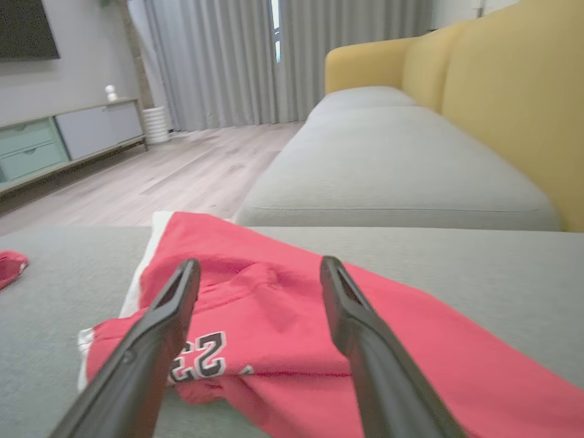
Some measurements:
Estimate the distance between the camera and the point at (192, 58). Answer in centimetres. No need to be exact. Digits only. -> 340
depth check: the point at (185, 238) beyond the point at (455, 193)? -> no
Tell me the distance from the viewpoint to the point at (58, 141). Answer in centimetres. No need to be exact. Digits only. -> 190
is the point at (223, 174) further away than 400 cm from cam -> no
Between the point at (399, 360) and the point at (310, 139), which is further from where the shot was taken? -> point at (310, 139)
